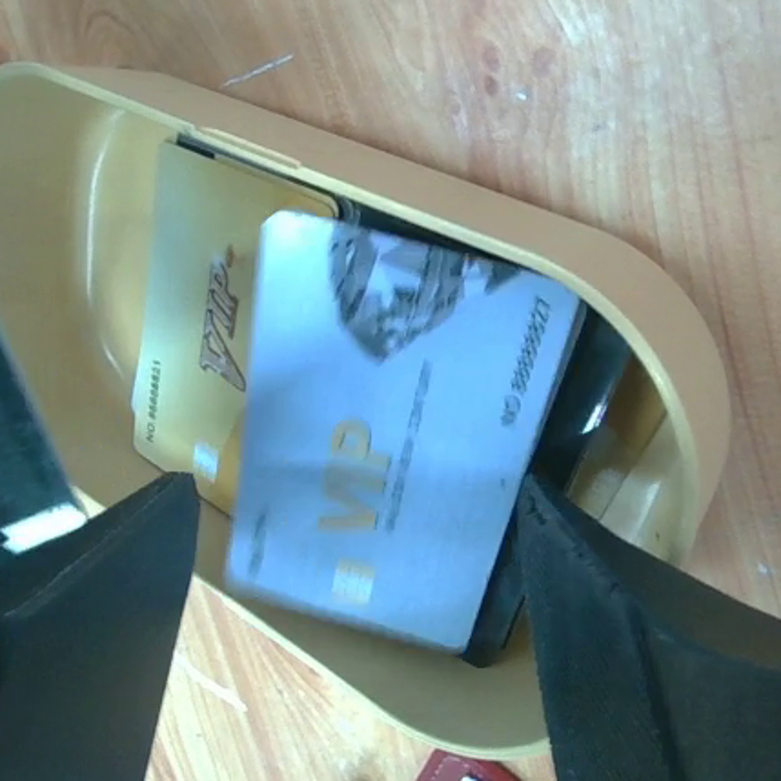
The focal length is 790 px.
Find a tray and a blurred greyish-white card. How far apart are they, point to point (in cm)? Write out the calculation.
Tray: pixel (10, 173), depth: about 20.0 cm
Blurred greyish-white card: pixel (401, 437), depth: about 15.1 cm
Offset across the image: about 11.8 cm
Depth offset = 20.0 - 15.1 = 4.9 cm
Straight-line distance = sqrt(offset across the image^2 + depth offset^2) = sqrt(11.8^2 + 4.9^2) = 12.8 cm
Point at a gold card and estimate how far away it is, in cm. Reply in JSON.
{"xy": [197, 346], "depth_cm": 19.2}
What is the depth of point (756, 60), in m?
0.132
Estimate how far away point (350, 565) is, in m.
0.165
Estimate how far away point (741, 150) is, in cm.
13.7
